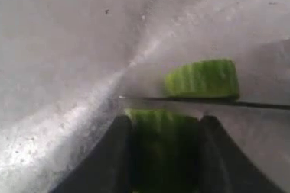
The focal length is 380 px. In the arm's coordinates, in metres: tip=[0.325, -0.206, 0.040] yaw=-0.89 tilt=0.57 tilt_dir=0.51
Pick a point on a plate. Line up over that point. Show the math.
Plate: at (17, 31)
Going straight down, the gripper lands at: (165, 145)
Offset right in the image ~ -0.053 m
Offset up in the image ~ 0.040 m
Image right, in the arm's axes = (cos(yaw), sin(yaw)) = (cos(-0.89), sin(-0.89)) = (0.629, -0.777)
Image up, in the arm's axes = (-sin(yaw), cos(yaw)) = (0.777, 0.629)
Move = offset right * image right + offset up * image up = -0.053 * (0.629, -0.777) + 0.040 * (0.777, 0.629) = (-0.002, 0.066) m
New position = tip + move = (0.325, -0.206) + (-0.002, 0.066) = (0.323, -0.140) m
Distance to move = sqrt((-0.002)**2 + 0.066**2) = 0.066 m
Lined up already (within 0.02 m)? 0.066 >= 0.02, so no
